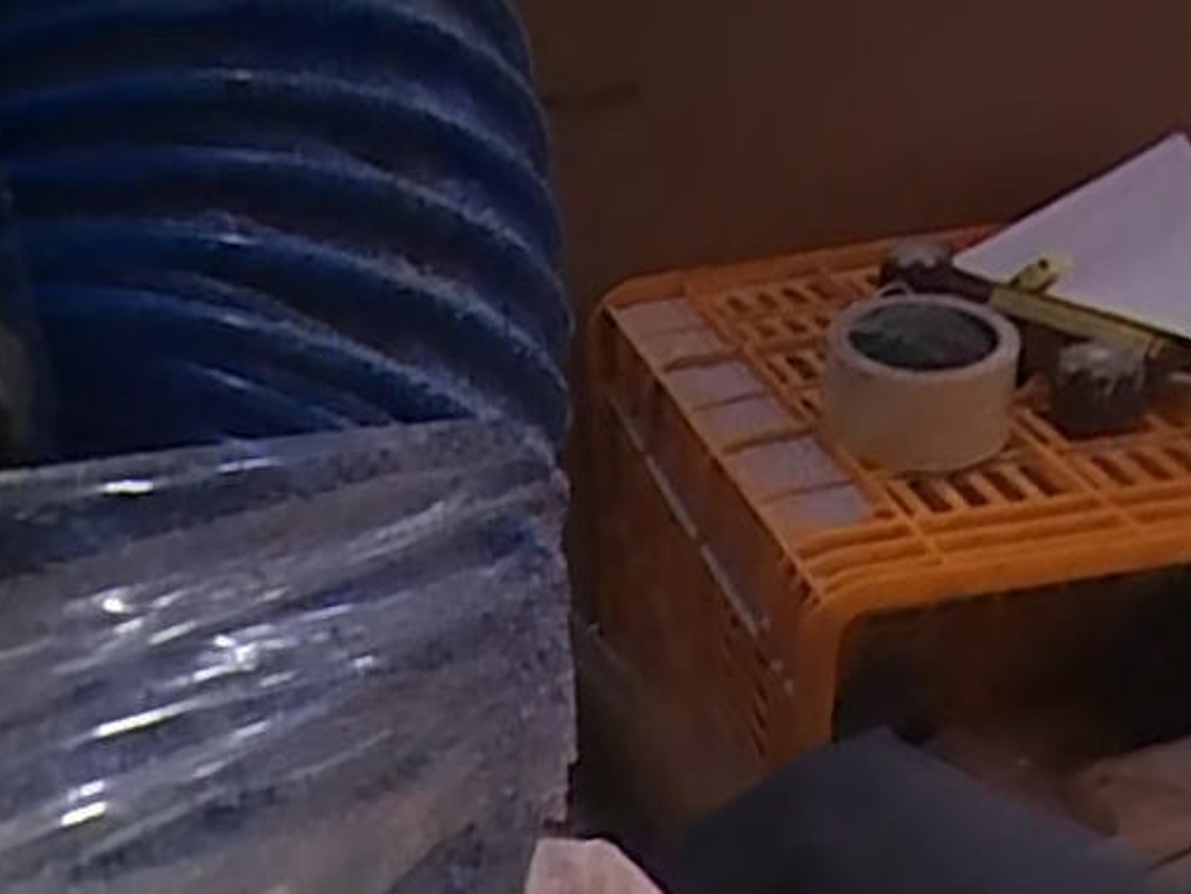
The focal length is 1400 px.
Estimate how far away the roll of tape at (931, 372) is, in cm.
76.3
